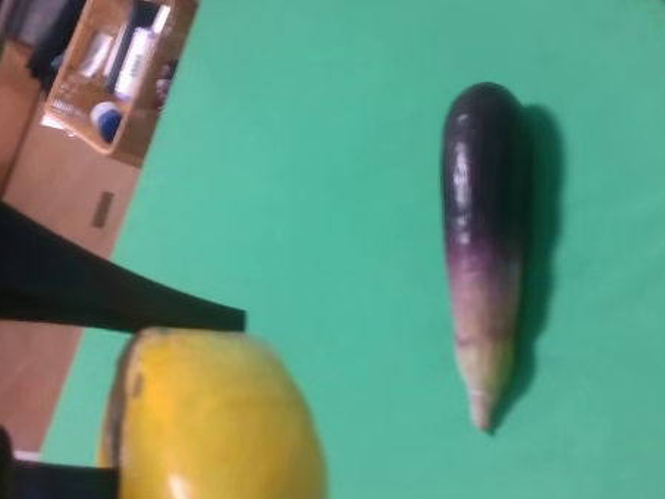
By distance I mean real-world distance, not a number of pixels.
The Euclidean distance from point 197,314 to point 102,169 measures 238.0 centimetres.
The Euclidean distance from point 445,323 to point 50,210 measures 239.7 centimetres.
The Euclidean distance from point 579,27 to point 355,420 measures 23.5 centimetres.
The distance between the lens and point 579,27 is 44.6 centimetres.
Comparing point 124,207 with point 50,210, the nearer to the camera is point 124,207.
